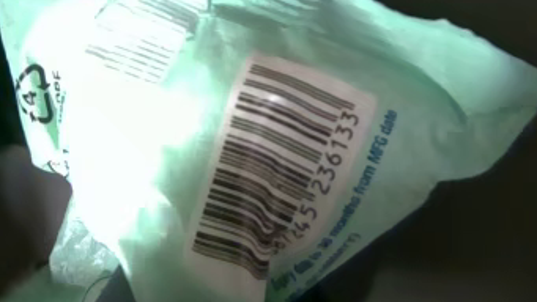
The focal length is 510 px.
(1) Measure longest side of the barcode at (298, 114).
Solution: 2.8 centimetres
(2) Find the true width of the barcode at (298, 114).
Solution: 1.7 centimetres
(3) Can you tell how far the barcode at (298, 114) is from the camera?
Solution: 6.9 centimetres
